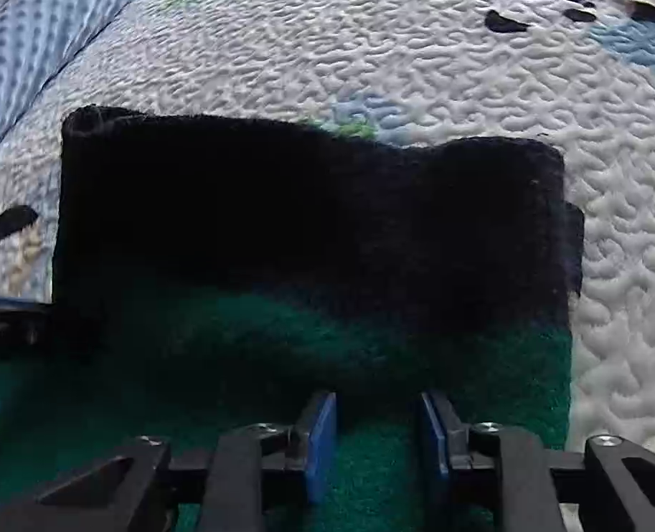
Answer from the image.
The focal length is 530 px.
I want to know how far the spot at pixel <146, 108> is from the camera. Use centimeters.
35.8

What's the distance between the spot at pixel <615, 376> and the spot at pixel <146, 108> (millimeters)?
339

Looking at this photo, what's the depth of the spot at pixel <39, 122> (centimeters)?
42.8

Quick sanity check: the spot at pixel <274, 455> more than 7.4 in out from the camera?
No.

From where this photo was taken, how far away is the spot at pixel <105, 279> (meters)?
0.203

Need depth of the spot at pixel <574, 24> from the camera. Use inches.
10.8

